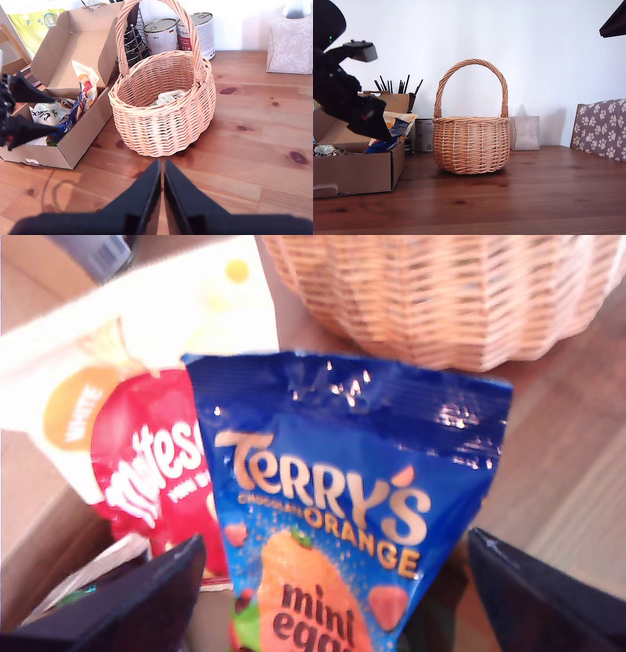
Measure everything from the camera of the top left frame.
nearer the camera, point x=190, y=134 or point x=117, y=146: point x=190, y=134
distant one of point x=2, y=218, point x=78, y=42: point x=78, y=42
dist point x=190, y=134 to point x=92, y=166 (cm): 20.6
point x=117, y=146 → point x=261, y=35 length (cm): 51.4
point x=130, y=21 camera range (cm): 66.2
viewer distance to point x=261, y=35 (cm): 67.3
